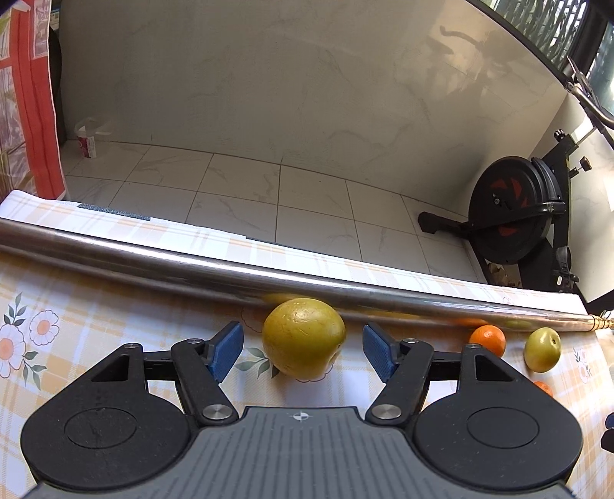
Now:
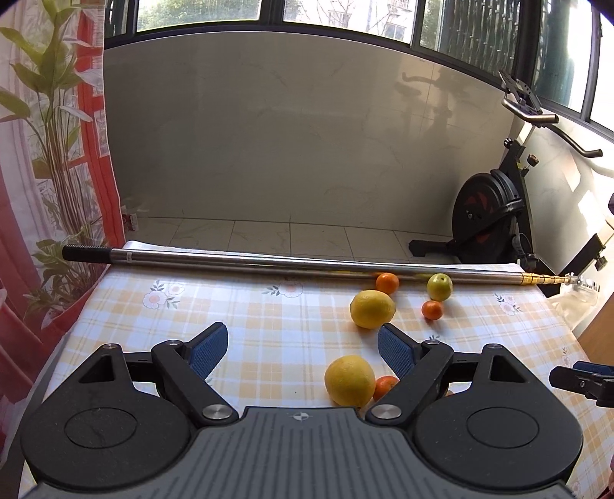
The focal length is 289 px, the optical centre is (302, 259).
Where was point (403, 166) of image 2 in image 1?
[430, 125]
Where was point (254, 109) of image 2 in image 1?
[261, 19]
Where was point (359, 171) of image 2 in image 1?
[378, 118]
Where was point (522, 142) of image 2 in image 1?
[577, 140]
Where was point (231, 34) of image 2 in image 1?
out of view
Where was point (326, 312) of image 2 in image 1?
hidden
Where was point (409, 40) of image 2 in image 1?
out of view
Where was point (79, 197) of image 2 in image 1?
out of view
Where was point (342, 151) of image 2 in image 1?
[362, 90]
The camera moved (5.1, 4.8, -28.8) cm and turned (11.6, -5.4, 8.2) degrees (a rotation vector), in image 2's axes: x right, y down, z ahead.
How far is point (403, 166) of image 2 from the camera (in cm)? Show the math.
In image 1: (430, 125)
Lens distortion: too large to triangulate
Depth by eye: about 137.0 cm
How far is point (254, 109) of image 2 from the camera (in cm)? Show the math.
In image 1: (261, 19)
Lens distortion: too large to triangulate
Depth by eye: about 117.3 cm
